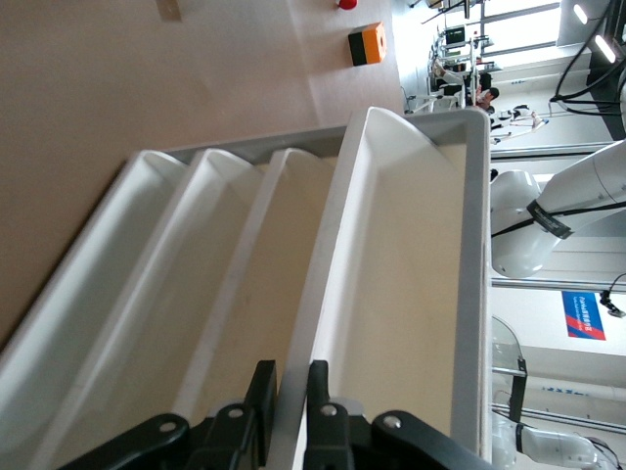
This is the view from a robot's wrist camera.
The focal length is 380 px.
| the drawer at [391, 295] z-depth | 217 mm |
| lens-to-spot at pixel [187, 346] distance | 253 mm |
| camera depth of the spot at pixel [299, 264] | 242 mm |
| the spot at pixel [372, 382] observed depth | 195 mm |
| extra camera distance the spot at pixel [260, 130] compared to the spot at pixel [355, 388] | 338 mm |
